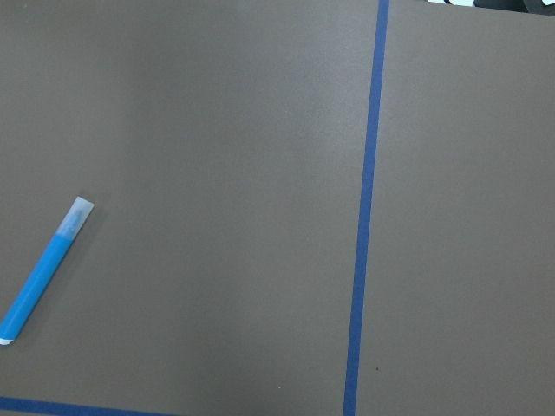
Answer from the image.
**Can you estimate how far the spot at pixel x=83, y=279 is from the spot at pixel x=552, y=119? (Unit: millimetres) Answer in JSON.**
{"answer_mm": 449}

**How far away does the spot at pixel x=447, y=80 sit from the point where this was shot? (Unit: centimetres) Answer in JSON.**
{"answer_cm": 37.8}

